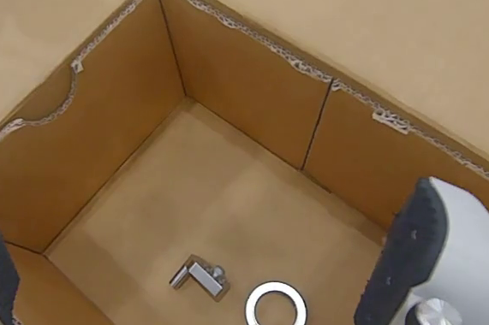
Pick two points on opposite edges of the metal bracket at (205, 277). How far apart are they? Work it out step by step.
Actual size ~ 4.6 cm
Edges: (178, 270), (228, 284)
Size in pixels = sqrt((228 - 178)**2 + (284 - 270)**2) = 52 px
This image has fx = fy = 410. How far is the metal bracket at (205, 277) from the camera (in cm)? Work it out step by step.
Depth = focal length * actual size / size in pixels = 410 * 4.6 / 52 = 36.3 cm
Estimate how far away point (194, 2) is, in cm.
28.4
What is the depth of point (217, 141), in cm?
41.3
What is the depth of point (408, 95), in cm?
23.2
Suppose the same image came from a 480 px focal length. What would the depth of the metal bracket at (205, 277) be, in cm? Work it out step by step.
Depth = focal length * actual size / size in pixels = 480 * 4.6 / 52 = 42.5 cm
